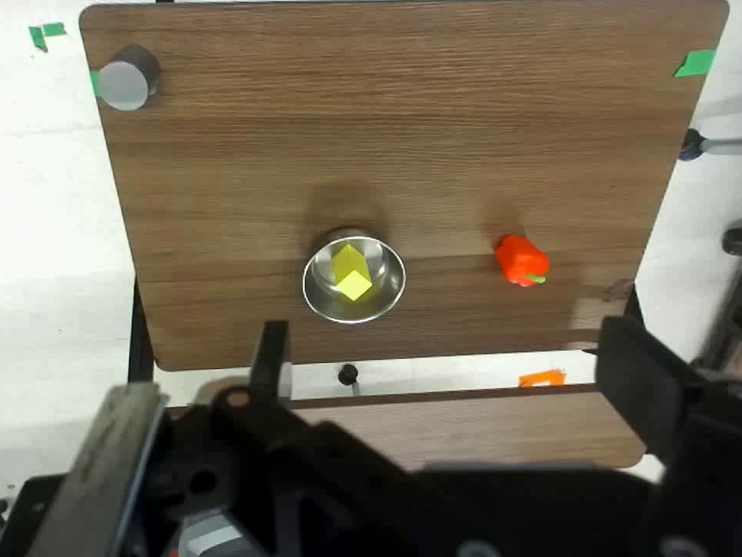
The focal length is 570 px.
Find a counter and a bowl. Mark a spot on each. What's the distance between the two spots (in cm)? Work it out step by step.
Counter: pixel (390, 139), depth ≈ 61.1 cm
Bowl: pixel (384, 274), depth ≈ 70.5 cm
Gap in the image plane ≈ 14.4 cm
Depth gap = 70.5 - 61.1 = 9.4 cm
Total distance = √(gap in the image plane² + depth gap²) = √(14.4² + 9.4²) = 17.2 cm
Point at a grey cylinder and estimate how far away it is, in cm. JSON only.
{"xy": [129, 80], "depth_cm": 51.0}
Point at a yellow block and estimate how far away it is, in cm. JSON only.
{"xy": [352, 272], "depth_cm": 65.2}
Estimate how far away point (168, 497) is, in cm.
11.1
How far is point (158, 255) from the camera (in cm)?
66.9
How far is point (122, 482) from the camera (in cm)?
8.9
